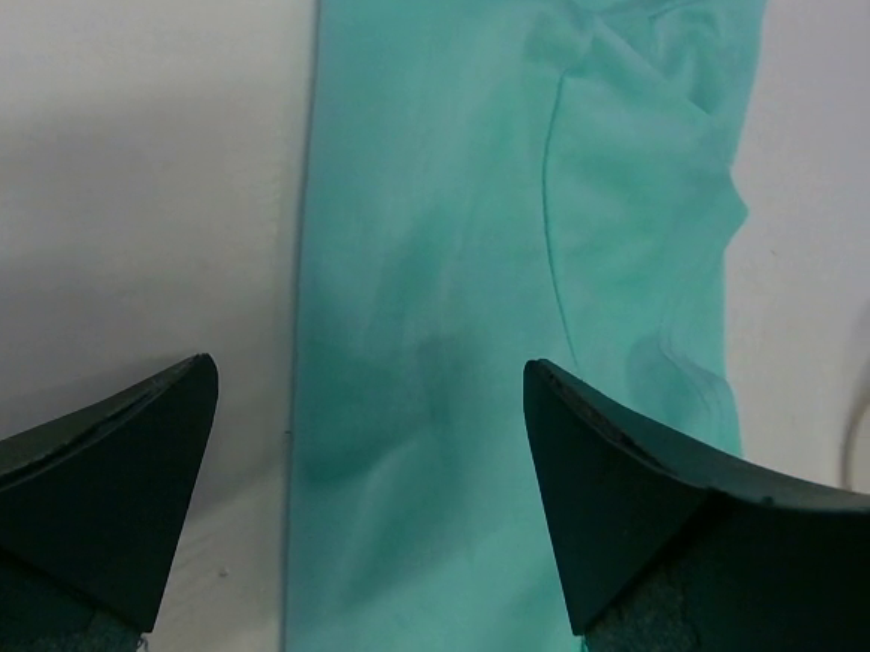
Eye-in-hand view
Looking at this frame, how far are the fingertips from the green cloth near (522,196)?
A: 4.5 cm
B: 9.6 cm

B: 9.6 cm

